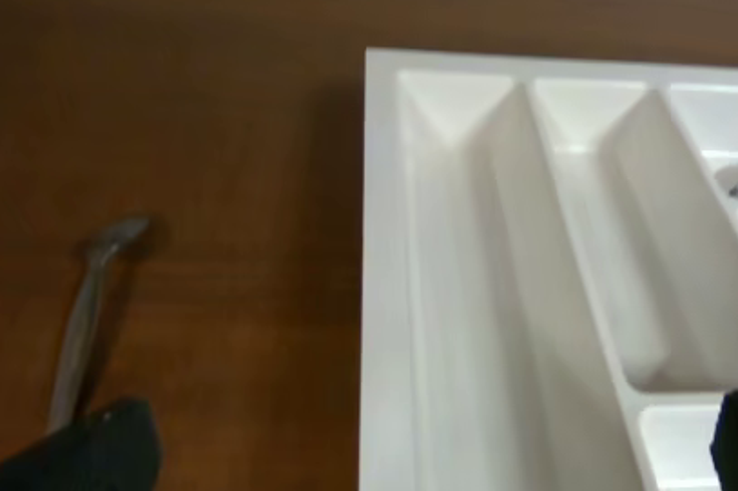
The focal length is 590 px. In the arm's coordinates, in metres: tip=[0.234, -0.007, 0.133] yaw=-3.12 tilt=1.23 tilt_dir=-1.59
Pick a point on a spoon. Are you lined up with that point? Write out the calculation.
Spoon: pixel (118, 234)
Spot straight below the gripper: below the picture
Gap right in the picture ≈ -0.144 m
Gap up in the picture ≈ 0.151 m
Picture right, in the arm's axes = (cos(yaw), sin(yaw)) = (cos(-3.12), sin(-3.12)) = (-1.000, -0.022)
Picture up, in the arm's axes = (-sin(yaw), cos(yaw)) = (0.022, -1.000)
Move = gap right · picture right + gap up · picture up = -0.144 · (-1.000, -0.022) + 0.151 · (0.022, -1.000) = (0.147, -0.148) m
Goal = tip + move = (0.234, -0.007) + (0.147, -0.148) = (0.381, -0.155) m
Length of the move = √(0.147² + (-0.148)²) = 0.209 m
Lined up (within 0.02 m)? 0.209 ≥ 0.02, so no
